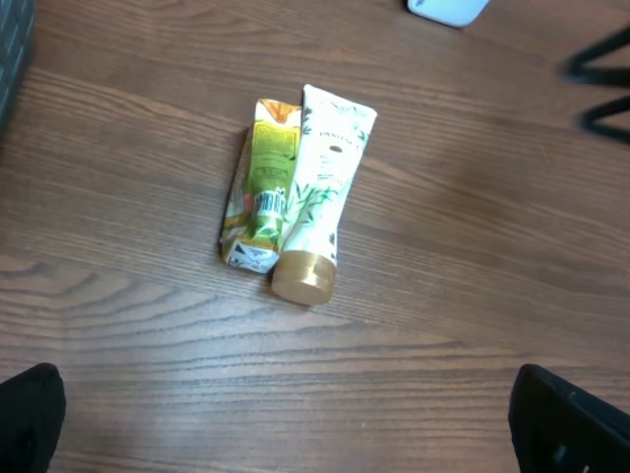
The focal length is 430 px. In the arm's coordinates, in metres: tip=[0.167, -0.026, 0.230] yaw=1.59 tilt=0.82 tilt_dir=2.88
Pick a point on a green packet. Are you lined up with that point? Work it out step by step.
Green packet: at (256, 210)
Going straight down, the gripper lands at: (182, 381)
Offset right in the picture ≈ 0.038 m
Offset up in the picture ≈ 0.118 m
Picture right, in the arm's axes = (cos(yaw), sin(yaw)) = (cos(1.59), sin(1.59)) = (-0.019, 1.000)
Picture up, in the arm's axes = (-sin(yaw), cos(yaw)) = (-1.000, -0.019)
Move = offset right × picture right + offset up × picture up = 0.038 × (-0.019, 1.000) + 0.118 × (-1.000, -0.019) = (-0.119, 0.036) m
New position = tip + move = (0.167, -0.026) + (-0.119, 0.036) = (0.048, 0.010) m
Length of the move = √((-0.119)² + 0.036²) = 0.124 m
Lined up (within 0.02 m)? 0.124 ≥ 0.02, so no
